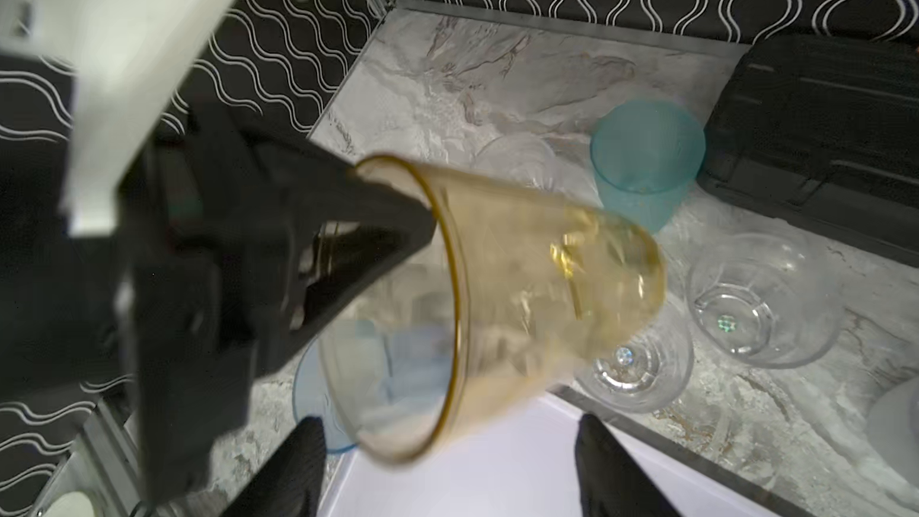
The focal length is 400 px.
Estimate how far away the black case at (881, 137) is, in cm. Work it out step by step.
Real span: about 15.5 cm
Edge pixels: (866, 249), (894, 44)
Span in the image = sqrt((894 - 866)^2 + (249 - 44)^2) = 207 px
Distance = focal length * real span / span in the image = 400 * 15.5 / 207 = 30.0 cm
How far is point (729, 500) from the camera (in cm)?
29.1
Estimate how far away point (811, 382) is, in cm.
30.4
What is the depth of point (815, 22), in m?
0.42
